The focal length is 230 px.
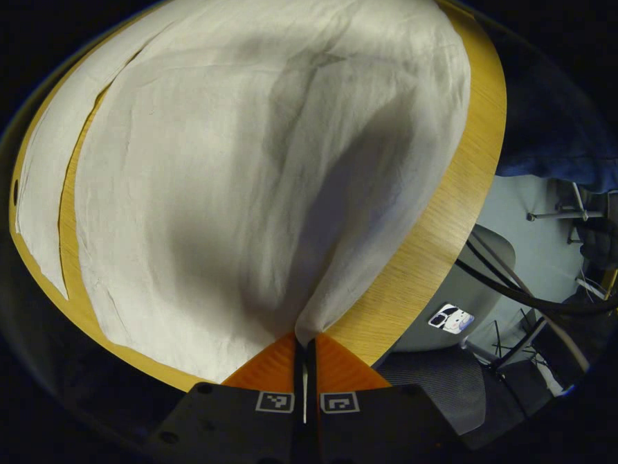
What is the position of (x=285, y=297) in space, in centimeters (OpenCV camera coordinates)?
(-1.4, 4.3, 12.4)

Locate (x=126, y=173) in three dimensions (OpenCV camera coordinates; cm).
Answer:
(-10.9, -4.2, 9.5)

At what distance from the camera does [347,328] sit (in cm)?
13.3

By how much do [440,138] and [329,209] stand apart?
0.256 ft

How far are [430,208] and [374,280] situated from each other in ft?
0.185

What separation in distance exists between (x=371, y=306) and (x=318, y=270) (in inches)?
1.82

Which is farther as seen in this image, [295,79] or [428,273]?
[428,273]

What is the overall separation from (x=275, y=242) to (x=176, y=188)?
0.064 m

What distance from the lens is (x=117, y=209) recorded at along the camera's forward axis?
101mm

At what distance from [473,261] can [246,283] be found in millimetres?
539

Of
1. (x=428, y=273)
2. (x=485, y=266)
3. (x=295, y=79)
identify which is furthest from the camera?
(x=485, y=266)

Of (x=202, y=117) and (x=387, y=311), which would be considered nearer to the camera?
(x=202, y=117)

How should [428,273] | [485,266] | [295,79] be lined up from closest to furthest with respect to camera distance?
[295,79] → [428,273] → [485,266]

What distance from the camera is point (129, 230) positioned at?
4.17 inches

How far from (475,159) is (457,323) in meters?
0.553

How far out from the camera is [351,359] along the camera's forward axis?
3.76 inches

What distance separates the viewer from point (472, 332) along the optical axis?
0.466m

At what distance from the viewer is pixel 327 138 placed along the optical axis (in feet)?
0.324

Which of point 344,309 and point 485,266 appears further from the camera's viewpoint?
point 485,266

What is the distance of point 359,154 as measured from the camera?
4.01 inches

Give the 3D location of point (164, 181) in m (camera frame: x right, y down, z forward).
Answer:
(-0.078, -0.032, 0.099)

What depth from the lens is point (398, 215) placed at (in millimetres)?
108

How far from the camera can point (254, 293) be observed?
4.81 inches
